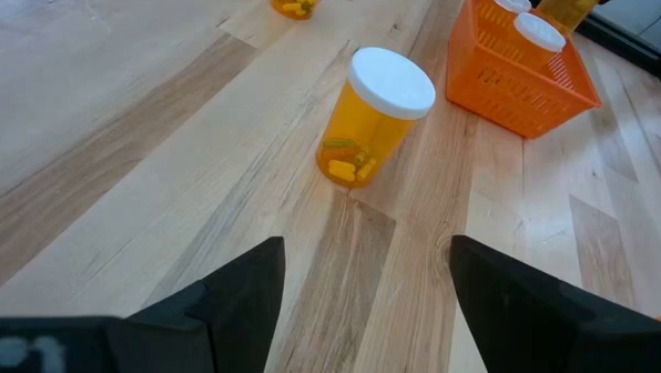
Operator: Which of the spot at pixel (512, 344) and the spot at pixel (307, 31) is the camera farther from?
Robot: The spot at pixel (307, 31)
Operator: Which of the spot at pixel (521, 101) and the spot at pixel (235, 171) is the camera farther from?
Robot: The spot at pixel (521, 101)
Operator: Which of the spot at pixel (150, 293) and the spot at pixel (457, 362) is the camera farther from?
Robot: The spot at pixel (457, 362)
Operator: depth of the spot at pixel (160, 4)
In cm, please.
Robot: 25.7 cm
Operator: Distance from the spot at pixel (457, 362) to the spot at pixel (235, 171), in cm?
Robot: 14.6 cm
Operator: Compute the norm of the vector from the spot at pixel (521, 101) to the spot at pixel (160, 4). In cm, please.
Robot: 28.1 cm
